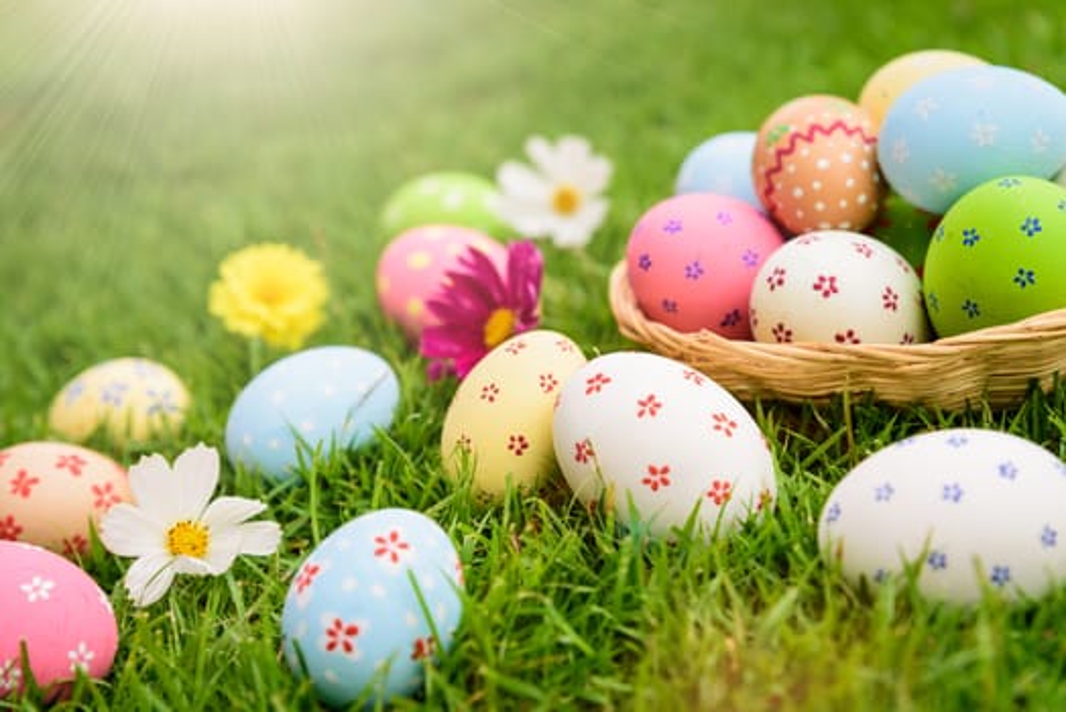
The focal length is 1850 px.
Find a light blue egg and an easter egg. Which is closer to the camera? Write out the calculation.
Light blue egg: at (310, 407), depth ~ 52.7 cm
Easter egg: at (662, 446), depth ~ 45.8 cm
Depths: 45.8 < 52.7
Answer: easter egg
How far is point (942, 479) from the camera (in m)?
0.432
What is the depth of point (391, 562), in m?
0.434
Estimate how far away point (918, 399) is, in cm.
49.3
